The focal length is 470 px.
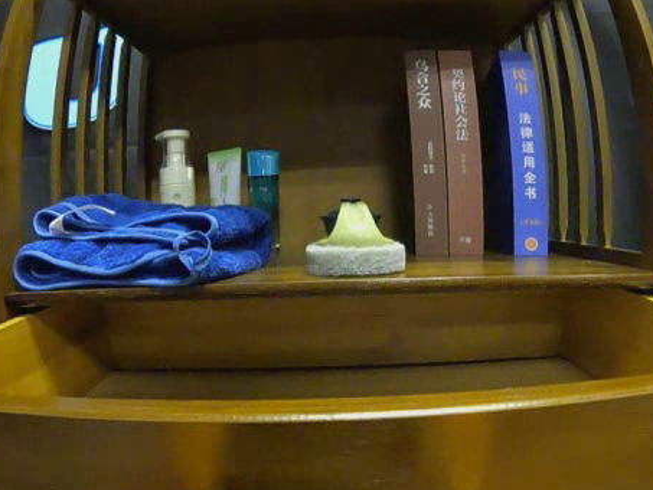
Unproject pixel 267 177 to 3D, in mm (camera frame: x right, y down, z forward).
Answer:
(-70, -94, 559)

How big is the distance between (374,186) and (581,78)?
334mm

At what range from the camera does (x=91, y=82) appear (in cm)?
47.3

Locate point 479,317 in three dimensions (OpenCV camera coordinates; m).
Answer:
(0.147, 0.077, 0.432)

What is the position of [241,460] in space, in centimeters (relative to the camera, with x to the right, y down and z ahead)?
(-2.7, 7.5, 13.0)

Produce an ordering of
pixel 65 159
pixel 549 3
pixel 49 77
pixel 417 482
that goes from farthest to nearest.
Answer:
pixel 49 77, pixel 549 3, pixel 65 159, pixel 417 482

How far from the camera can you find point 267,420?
0.427ft

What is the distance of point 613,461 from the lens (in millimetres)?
130

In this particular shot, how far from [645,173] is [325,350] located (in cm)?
34.8

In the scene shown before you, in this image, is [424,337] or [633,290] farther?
[424,337]

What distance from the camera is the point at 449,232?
507 millimetres

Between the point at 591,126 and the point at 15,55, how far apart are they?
0.550 m

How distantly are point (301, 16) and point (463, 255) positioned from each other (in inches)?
16.93

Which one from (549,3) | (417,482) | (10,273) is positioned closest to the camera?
(417,482)

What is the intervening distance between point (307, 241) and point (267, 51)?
0.345 metres

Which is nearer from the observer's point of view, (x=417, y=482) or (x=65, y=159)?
(x=417, y=482)

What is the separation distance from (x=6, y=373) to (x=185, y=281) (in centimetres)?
15.5

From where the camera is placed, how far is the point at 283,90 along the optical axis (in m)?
0.667

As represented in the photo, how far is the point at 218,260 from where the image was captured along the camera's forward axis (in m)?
0.334

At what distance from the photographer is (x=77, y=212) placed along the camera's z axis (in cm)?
34.8

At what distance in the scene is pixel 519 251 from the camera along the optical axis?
1.599 ft

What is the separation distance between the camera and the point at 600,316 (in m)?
0.372

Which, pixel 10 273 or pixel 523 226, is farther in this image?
pixel 523 226
